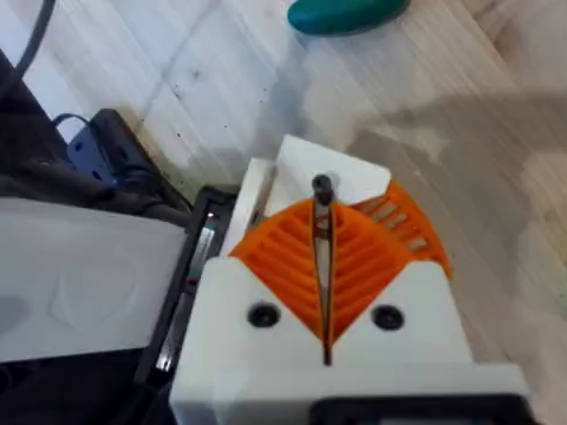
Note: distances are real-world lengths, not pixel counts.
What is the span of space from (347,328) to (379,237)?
47 mm

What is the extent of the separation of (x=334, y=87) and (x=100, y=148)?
228mm

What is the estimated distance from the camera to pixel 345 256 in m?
0.144

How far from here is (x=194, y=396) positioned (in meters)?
0.099

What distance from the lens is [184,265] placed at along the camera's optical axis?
20.2cm

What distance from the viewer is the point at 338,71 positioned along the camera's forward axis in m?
0.336

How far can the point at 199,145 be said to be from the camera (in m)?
0.395

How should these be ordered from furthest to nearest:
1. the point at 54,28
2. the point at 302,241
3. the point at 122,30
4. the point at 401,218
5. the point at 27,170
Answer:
the point at 54,28, the point at 122,30, the point at 27,170, the point at 401,218, the point at 302,241

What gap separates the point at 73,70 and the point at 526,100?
40.2 centimetres

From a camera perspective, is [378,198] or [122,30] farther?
[122,30]

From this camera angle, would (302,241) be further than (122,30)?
No

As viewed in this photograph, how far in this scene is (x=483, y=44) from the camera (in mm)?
295

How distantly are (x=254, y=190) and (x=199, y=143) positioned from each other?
21.5 centimetres

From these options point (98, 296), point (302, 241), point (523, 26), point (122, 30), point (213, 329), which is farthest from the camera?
point (122, 30)

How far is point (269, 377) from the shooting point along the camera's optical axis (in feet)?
0.312

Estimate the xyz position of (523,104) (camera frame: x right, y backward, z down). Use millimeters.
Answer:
(170, -293, -77)

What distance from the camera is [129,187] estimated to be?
407mm

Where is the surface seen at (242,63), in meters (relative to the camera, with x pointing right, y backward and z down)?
(-0.034, -0.365, -0.126)

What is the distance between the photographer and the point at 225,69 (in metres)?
0.372

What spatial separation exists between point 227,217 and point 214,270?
6.7 cm

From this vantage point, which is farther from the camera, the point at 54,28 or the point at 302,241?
the point at 54,28

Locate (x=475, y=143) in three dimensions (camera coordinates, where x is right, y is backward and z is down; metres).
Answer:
(0.142, -0.309, -0.051)

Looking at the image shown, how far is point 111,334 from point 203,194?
7.1 centimetres
